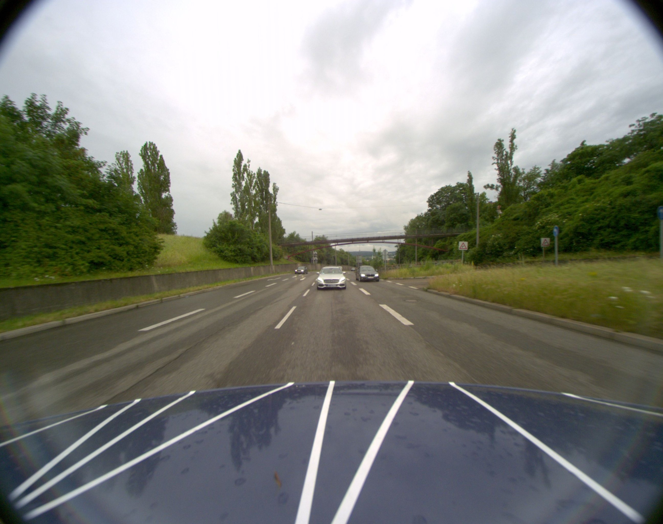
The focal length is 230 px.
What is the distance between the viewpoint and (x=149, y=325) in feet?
23.5

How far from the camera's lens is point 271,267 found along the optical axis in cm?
3510

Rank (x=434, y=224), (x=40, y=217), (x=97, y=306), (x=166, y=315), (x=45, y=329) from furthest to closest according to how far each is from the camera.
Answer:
1. (x=434, y=224)
2. (x=40, y=217)
3. (x=97, y=306)
4. (x=166, y=315)
5. (x=45, y=329)

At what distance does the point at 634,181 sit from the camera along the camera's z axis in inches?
917

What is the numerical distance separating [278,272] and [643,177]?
4031 centimetres

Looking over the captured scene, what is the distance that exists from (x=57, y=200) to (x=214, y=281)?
9865 millimetres

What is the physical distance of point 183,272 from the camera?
15864 mm

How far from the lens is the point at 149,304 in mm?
10493

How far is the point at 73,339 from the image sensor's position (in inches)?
236

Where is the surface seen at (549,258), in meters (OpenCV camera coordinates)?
(23.97, -0.70, 25.81)

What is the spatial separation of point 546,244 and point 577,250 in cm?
239

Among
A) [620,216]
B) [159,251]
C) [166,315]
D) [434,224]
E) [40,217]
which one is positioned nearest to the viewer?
[166,315]

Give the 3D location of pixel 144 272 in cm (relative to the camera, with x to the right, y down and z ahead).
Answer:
(-1098, 45, 1359)

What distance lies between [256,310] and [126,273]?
8.93 meters

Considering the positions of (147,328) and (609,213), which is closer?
(147,328)

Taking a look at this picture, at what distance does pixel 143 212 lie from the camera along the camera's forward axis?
14.2 metres

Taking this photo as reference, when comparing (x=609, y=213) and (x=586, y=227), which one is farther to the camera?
(x=586, y=227)

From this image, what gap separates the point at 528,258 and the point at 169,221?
6321 centimetres

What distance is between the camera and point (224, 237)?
2618 cm

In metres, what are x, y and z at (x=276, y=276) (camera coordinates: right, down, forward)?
(-7.77, 1.62, 31.91)

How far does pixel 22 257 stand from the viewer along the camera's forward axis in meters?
8.61

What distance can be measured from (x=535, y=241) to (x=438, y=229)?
4536 centimetres

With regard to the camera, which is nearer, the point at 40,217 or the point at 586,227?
the point at 40,217
